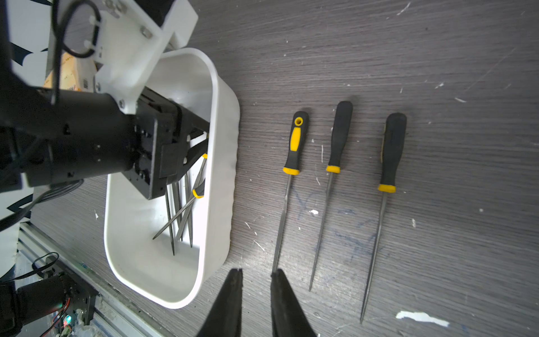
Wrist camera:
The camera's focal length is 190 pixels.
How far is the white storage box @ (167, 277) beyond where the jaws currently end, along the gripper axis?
86 mm.
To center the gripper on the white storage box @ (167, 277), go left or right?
Left.
